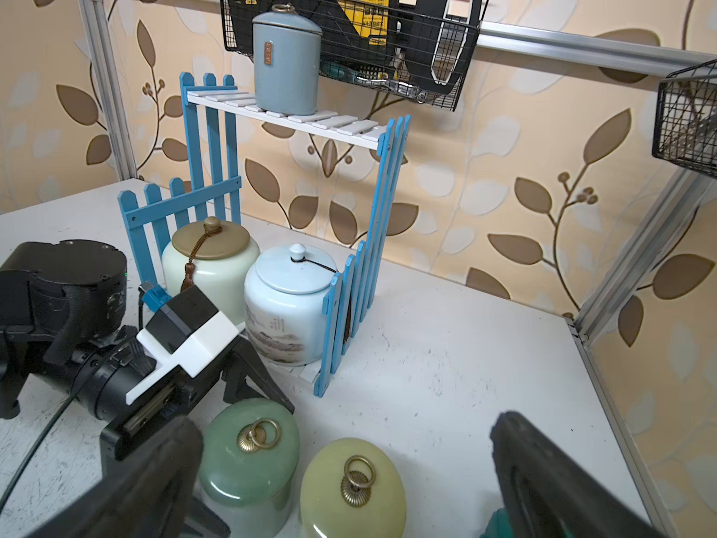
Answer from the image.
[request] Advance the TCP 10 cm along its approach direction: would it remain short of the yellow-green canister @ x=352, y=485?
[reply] no
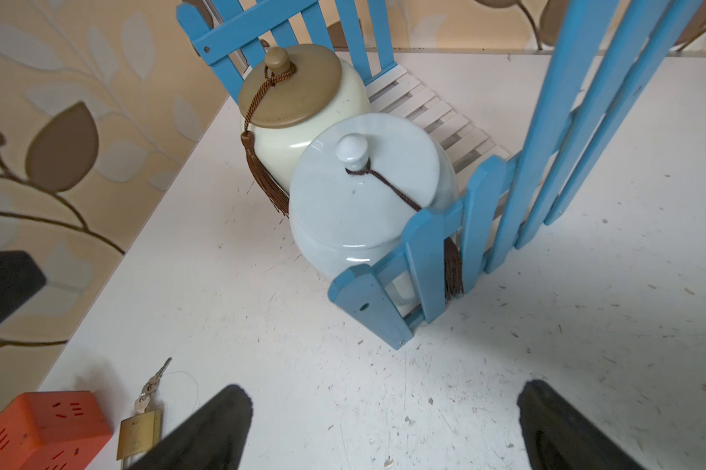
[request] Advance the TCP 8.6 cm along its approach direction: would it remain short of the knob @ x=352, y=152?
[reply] yes
